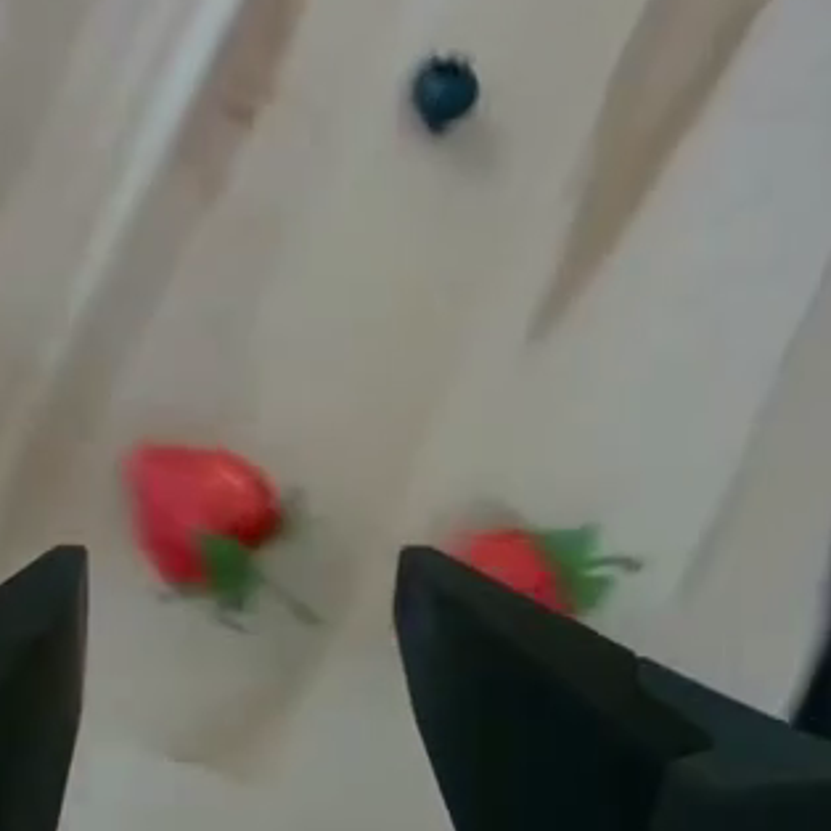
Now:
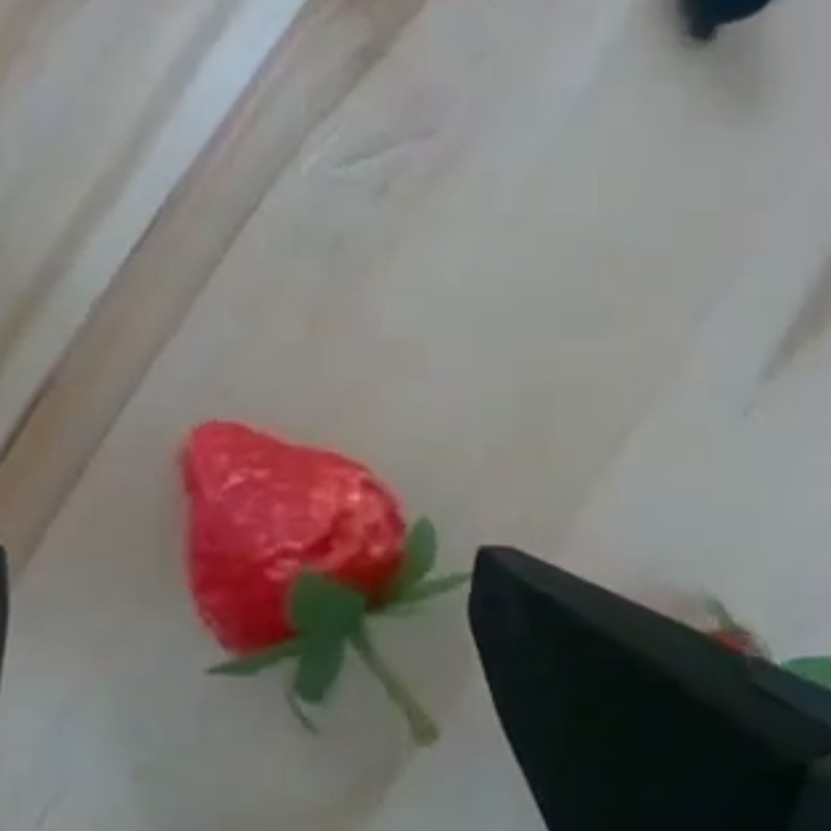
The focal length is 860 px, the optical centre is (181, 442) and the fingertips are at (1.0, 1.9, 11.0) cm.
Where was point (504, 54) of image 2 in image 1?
[302, 169]
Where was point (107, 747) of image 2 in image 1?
[105, 662]
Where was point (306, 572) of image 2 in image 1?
[204, 526]
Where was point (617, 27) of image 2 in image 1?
[379, 137]
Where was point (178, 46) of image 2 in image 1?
[83, 207]
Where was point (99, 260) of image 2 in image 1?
[54, 352]
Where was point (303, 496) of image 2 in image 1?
[197, 479]
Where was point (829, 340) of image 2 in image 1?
[570, 318]
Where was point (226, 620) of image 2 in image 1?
[164, 567]
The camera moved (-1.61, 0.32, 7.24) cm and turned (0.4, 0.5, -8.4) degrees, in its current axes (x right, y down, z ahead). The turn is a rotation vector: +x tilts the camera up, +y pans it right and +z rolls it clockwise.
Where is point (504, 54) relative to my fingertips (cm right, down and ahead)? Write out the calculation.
Same point in image 1: (302, 169)
Lens distortion: small
Corrected for the turn = (302, 169) rotated by (-0.4, -0.5, 8.4) degrees = (332, 196)
Parallax in x = 332 - 504 = -172 px
Pixels from centre = 332 - 181 = 151 px
Depth = (focal length * move right - pixels from centre * move ahead) / parallax = (860 * (-1.61) - 151 * 7.24) / (-172) = (-1384.6 - 1093.24) / (-172) = -2477.84 / (-172) = 14.4 cm
Right of the camera = (x - centre x) * depth / focal length = (504 - 181) * 14.4 / 860 = 5.4 cm
Down from the camera = (y - centre y) * depth / focal length = (54 - 442) * 14.4 / 860 = -6.5 cm
Offset = (right, down, depth) - fingertips = (5.4, -6.5, 14.4) - (1.0, 1.9, 11.0) = (4.4, -8.4, 3.4) cm
Between the fingers? no
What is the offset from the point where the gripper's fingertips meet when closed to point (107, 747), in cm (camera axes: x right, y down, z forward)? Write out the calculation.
Same point in image 1: (105, 662)
Lens distortion: small
Corrected for the turn = (105, 662) rotated by (-0.4, -0.5, 8.4) degrees = (65, 655)
Parallax in y = 655 - 747 = -92 px
Pixels from centre = 655 - 442 = 213 px
Depth = (focal length * move down - pixels from centre * move ahead) / parallax = (860 * 0.32 - 213 * 7.24) / (-92) = (275.2 - 1542.12) / (-92) = -1266.92 / (-92) = 13.8 cm
Right of the camera = (x - centre x) * depth / focal length = (107 - 181) * 13.8 / 860 = -1.2 cm
Down from the camera = (y - centre y) * depth / focal length = (747 - 442) * 13.8 / 860 = 4.9 cm
Offset = (right, down, depth) - fingertips = (-1.2, 4.9, 13.8) - (1.0, 1.9, 11.0) = (-2.2, 3.0, 2.8) cm
Between the fingers? no
